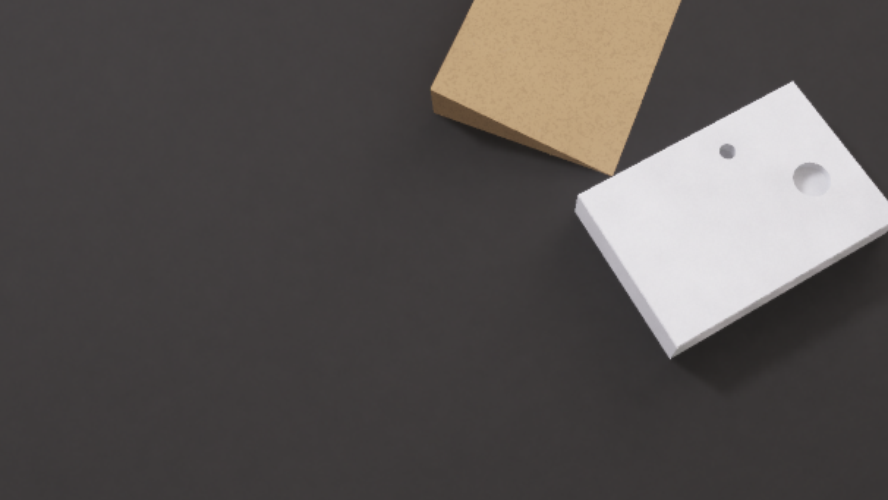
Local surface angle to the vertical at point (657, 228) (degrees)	90°
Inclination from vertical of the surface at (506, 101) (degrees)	76°
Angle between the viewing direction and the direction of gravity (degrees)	21°
